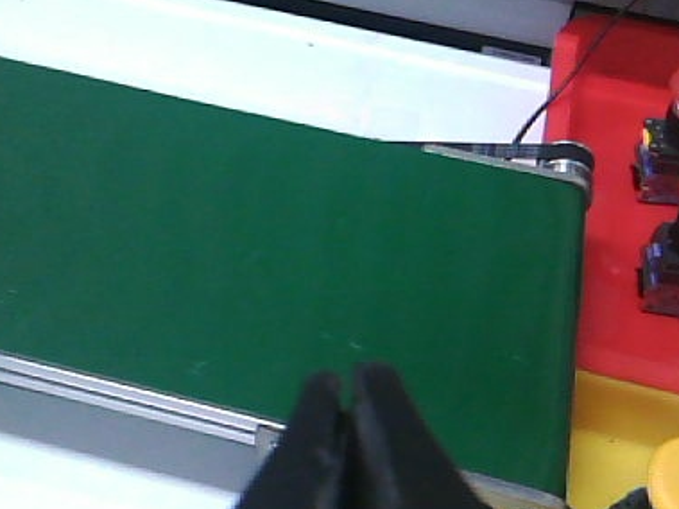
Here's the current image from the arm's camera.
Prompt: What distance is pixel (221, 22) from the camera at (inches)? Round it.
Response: 22 in

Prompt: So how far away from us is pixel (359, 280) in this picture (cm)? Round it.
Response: 36 cm

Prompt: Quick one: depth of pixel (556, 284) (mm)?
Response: 361 mm

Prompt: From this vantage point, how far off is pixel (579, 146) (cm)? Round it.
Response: 41 cm

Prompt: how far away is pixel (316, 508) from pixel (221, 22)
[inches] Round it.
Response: 20 in

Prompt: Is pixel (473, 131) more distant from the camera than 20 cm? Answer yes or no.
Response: yes

